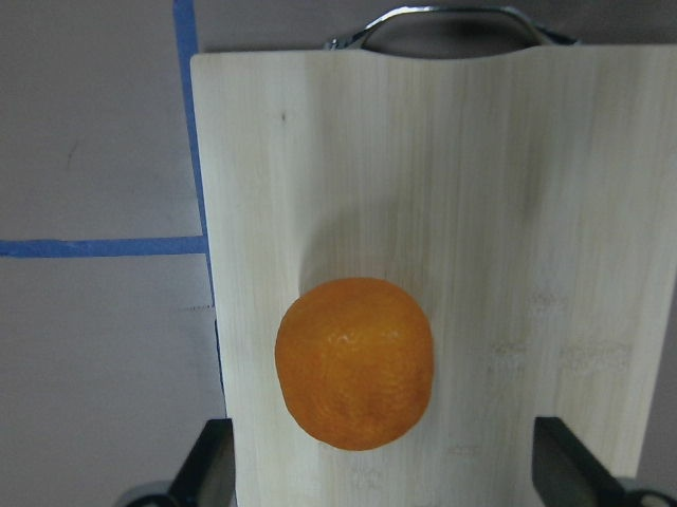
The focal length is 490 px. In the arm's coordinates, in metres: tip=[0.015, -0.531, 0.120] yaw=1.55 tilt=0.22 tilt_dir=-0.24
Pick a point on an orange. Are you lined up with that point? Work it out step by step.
Orange: pixel (353, 345)
Spot straight below the gripper: (376, 376)
Offset right in the picture ≈ -0.009 m
Offset up in the picture ≈ 0.010 m
Picture right, in the arm's axes = (cos(yaw), sin(yaw)) = (cos(1.55), sin(1.55)) = (0.021, 1.000)
Picture up, in the arm's axes = (-sin(yaw), cos(yaw)) = (-1.000, 0.021)
Move = offset right × picture right + offset up × picture up = -0.009 × (0.021, 1.000) + 0.010 × (-1.000, 0.021) = (-0.010, -0.009) m
New position = tip + move = (0.015, -0.531) + (-0.010, -0.009) = (0.005, -0.540) m
Length of the move = √((-0.010)² + (-0.009)²) = 0.013 m
Lined up (within 0.02 m)? 0.013 < 0.02, so yes
